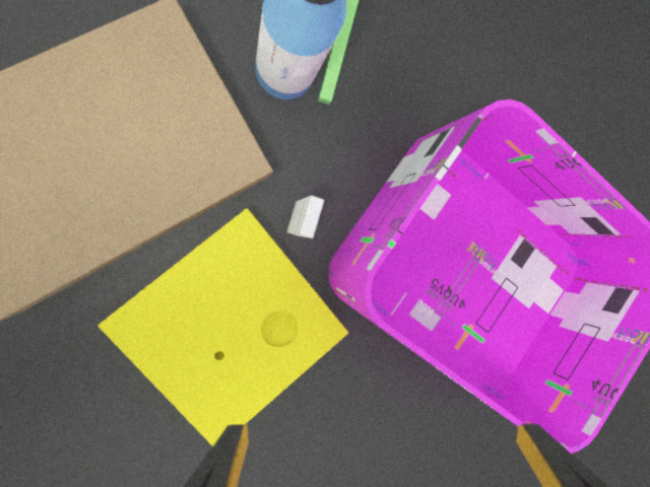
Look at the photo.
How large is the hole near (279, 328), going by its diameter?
approximately 2.6 cm
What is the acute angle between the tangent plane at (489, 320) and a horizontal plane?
approximately 0°
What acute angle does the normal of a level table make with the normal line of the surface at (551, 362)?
approximately 90°
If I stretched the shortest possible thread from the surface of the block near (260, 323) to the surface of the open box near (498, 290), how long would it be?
approximately 1.2 cm
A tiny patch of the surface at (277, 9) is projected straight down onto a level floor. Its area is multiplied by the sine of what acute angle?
approximately 18°
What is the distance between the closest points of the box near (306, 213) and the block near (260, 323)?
approximately 1.3 cm
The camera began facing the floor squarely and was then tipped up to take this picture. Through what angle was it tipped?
approximately 13°
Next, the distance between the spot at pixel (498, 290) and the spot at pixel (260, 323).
approximately 20.4 cm
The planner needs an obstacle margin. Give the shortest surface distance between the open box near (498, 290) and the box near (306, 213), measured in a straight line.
approximately 3.3 cm
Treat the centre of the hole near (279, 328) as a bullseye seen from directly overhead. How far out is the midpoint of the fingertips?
approximately 2.2 cm
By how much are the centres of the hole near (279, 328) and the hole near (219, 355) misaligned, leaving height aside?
approximately 4.5 cm
